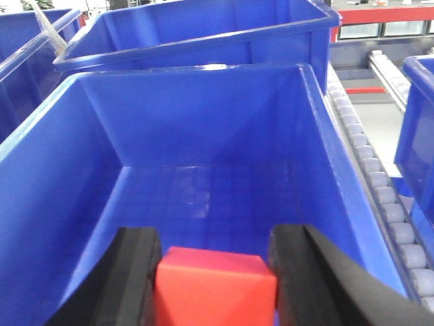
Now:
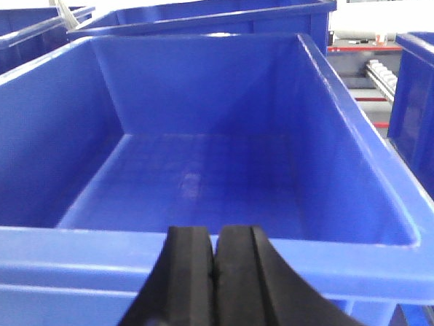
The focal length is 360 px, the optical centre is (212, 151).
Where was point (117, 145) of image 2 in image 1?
[117, 182]
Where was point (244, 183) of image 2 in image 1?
[250, 230]
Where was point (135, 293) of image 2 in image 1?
out of view
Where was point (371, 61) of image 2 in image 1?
[374, 52]
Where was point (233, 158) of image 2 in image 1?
[237, 196]
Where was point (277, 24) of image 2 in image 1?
[276, 42]
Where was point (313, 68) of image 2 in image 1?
[319, 129]
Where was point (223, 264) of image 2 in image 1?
on the gripper
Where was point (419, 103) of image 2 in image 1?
[430, 140]
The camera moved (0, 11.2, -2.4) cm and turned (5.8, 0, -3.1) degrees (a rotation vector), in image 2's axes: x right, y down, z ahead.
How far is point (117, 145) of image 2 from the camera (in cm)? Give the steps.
In image 1: (117, 182)
Lens distortion: small
Without the rotation = (117, 182) rotated by (-5.8, 0, 3.1) degrees = (113, 214)
Parallax in y = 214 - 145 = 69 px
Pixels from centre = 214 - 151 = 63 px
Depth = (focal length * move down - pixels from centre * move ahead) / parallax = (360 * 11.2 - 63 * (-2.4)) / 69 = (4032 - (-151.2)) / 69 = 4183.2 / 69 = 60.6 cm
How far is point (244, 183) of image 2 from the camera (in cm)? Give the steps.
In image 1: (250, 230)
Lens distortion: small
Without the rotation = (250, 230) rotated by (-5.8, 0, 3.1) degrees = (246, 271)
Parallax in y = 271 - 183 = 88 px
Pixels from centre = 271 - 151 = 120 px
Depth = (focal length * move down - pixels from centre * move ahead) / parallax = (360 * 11.2 - 120 * (-2.4)) / 88 = (4032 - (-288)) / 88 = 4320 / 88 = 49.1 cm
